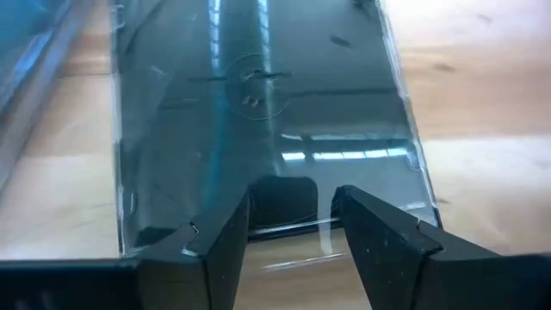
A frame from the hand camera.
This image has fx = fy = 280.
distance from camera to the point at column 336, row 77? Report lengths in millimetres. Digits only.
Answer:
122
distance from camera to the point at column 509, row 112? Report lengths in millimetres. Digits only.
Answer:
120
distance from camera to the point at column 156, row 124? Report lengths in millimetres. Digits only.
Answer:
119
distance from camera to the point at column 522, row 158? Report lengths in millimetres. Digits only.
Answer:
116
